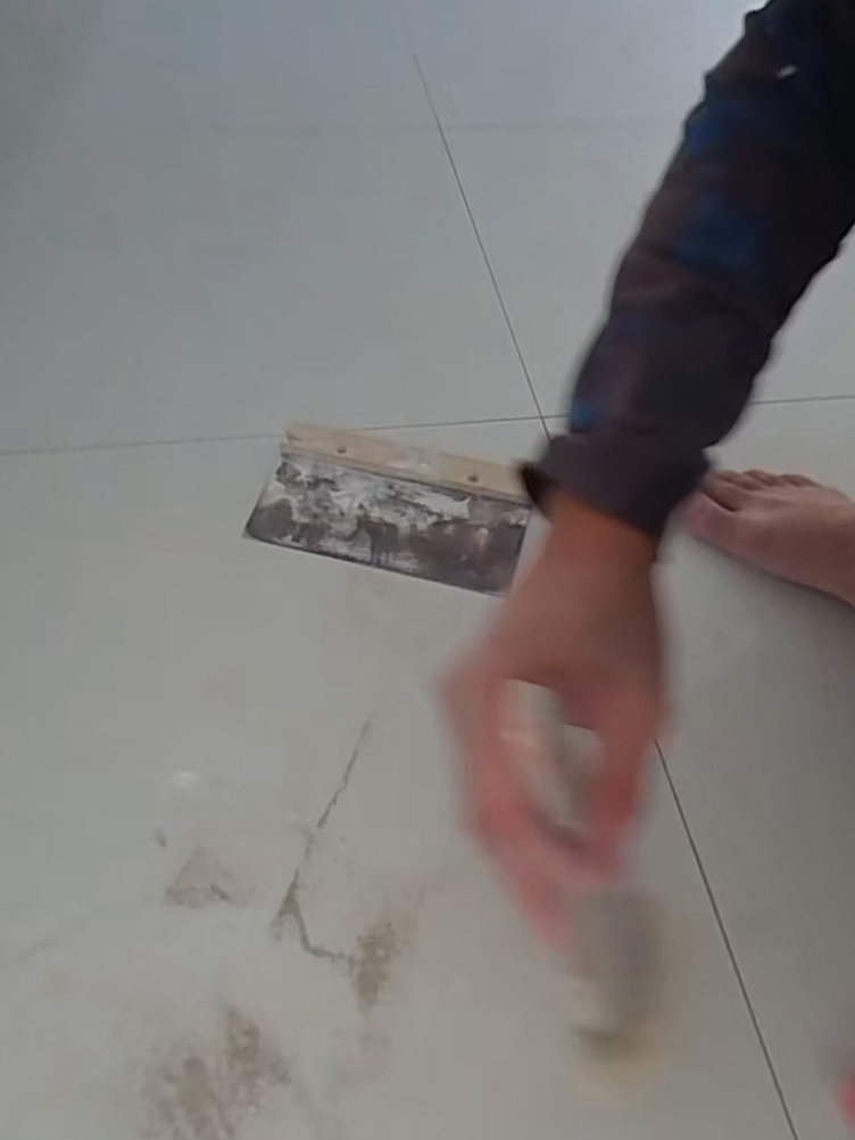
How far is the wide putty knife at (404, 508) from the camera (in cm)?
52.5
